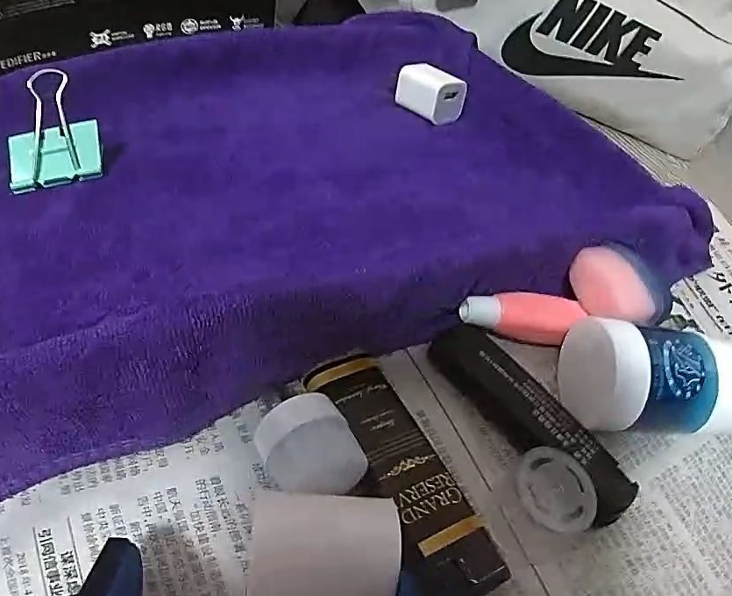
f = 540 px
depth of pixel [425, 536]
Around 0.121 m.
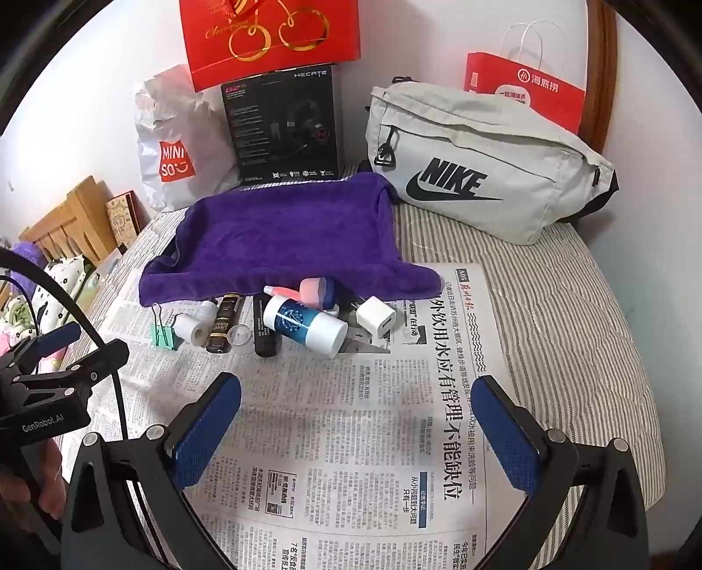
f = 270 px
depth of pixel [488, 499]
Around 0.154 m.
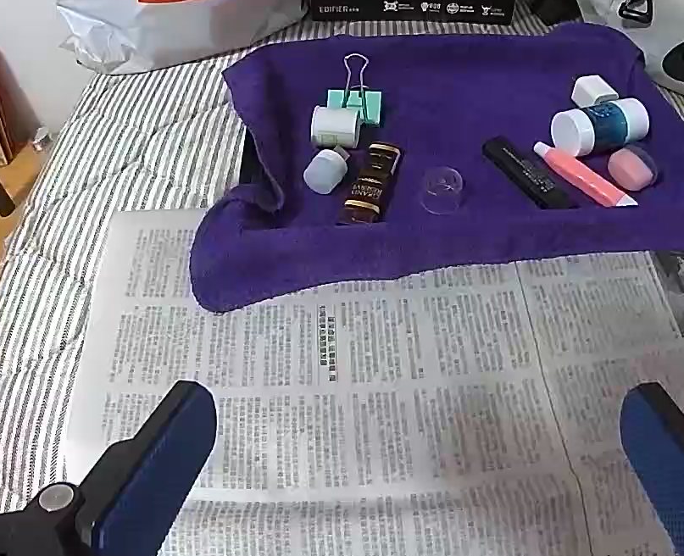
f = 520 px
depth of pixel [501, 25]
Around 0.475 m.
